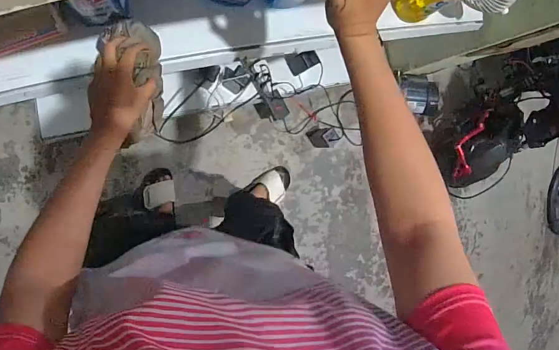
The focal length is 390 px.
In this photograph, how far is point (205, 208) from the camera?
1.27 metres

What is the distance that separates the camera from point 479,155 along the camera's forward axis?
1179mm

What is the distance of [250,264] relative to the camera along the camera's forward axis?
0.36 meters

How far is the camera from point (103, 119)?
411 millimetres

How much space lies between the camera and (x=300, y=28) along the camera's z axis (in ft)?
2.16

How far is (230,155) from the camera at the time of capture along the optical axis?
50.76 inches

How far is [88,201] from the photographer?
0.38m

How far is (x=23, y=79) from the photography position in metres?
0.53

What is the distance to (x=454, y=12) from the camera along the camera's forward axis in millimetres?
792
